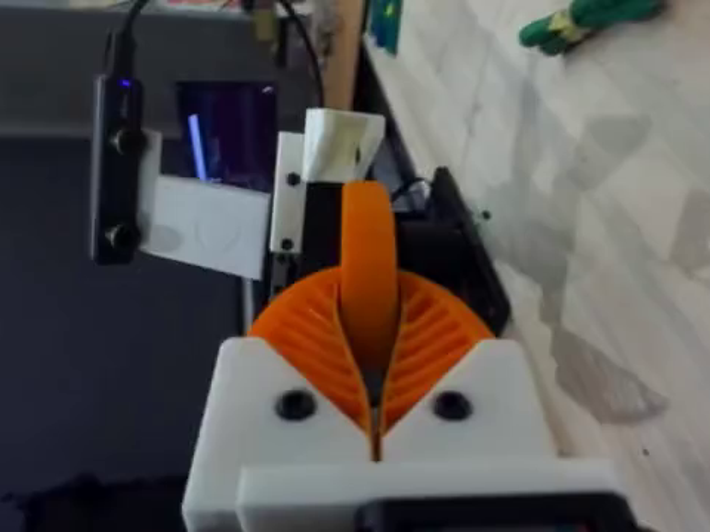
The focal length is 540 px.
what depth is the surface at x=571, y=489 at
0.108 metres.
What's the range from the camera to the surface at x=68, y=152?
1.929 metres.
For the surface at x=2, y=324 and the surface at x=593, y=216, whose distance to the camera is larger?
The surface at x=2, y=324.
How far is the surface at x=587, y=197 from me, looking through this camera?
0.336 metres.
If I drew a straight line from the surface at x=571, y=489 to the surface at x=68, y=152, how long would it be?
2.156 metres.
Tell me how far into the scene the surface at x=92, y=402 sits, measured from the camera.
1.508 metres.
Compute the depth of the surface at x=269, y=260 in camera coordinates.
0.347 metres.
